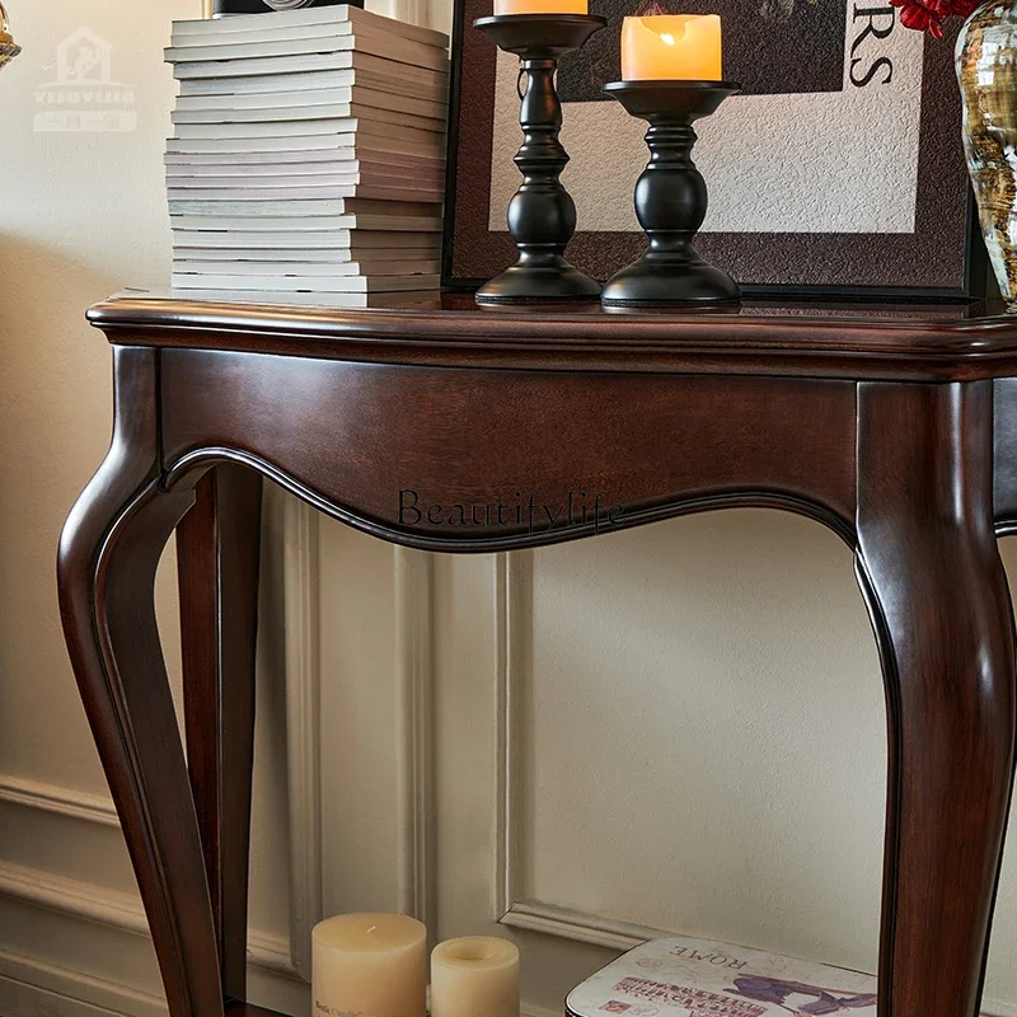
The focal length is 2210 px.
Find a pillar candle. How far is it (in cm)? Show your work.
Pixel: (671, 47)
Endpoints: (622, 50), (720, 46)
Span in the image = √((720 - 622)² + (50 - 46)²) = 98 px
Real span ≈ 7.2 cm
Depth = focal length × real span / span in the image = 2210 × 7.2 / 98 = 162.4 cm
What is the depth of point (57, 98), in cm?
228.8
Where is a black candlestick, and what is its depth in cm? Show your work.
Pixel: (539, 162)
Endpoints: (539, 299), (542, 14)
Span in the image = √((542 - 539)² + (299 - 14)²) = 285 px
Real span ≈ 22.5 cm
Depth = focal length × real span / span in the image = 2210 × 22.5 / 285 = 174.5 cm
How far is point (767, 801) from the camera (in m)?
1.992
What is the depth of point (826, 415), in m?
1.492
